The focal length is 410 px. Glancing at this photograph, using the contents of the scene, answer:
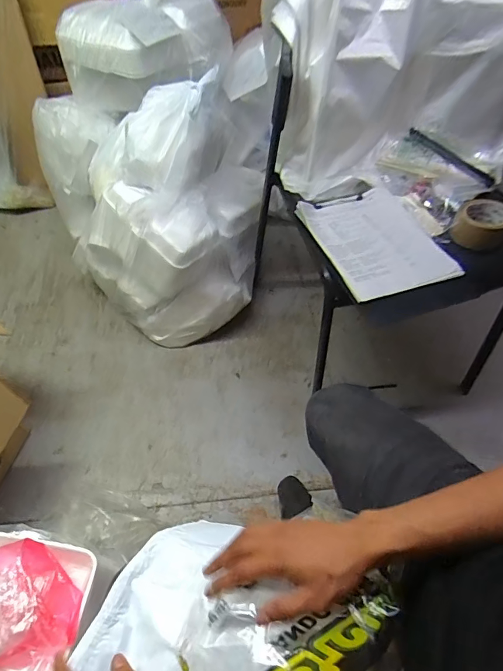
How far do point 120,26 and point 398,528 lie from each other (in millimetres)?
1303

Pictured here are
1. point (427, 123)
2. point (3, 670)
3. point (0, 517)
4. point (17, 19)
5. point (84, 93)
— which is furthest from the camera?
point (17, 19)

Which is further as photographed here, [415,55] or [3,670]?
[415,55]

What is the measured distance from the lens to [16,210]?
1.682 m

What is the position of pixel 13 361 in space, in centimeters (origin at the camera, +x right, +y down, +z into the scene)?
(-73.5, 8.6, 120.1)

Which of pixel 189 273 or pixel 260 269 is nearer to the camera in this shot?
pixel 189 273

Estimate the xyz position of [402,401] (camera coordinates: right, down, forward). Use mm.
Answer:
(440, 204, 1221)

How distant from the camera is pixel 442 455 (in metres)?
0.544

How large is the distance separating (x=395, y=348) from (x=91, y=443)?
846 millimetres

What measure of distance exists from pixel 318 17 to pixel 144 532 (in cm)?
113.0

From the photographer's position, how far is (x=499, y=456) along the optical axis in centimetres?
111.6

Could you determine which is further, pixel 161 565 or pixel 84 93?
pixel 84 93

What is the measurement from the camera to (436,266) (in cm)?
83.0

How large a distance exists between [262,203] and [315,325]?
1.339 ft

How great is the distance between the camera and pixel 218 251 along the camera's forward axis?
114.0 centimetres

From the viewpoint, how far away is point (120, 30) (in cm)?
111.3

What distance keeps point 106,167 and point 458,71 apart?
89.5cm

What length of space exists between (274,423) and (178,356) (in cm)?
36.3

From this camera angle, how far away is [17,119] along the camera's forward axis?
1501mm

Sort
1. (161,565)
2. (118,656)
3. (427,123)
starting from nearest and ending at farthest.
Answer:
(118,656)
(161,565)
(427,123)

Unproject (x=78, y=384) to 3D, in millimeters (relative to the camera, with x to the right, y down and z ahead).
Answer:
(-511, 151, 1151)

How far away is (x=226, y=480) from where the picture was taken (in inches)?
39.05

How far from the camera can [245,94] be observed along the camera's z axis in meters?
1.377
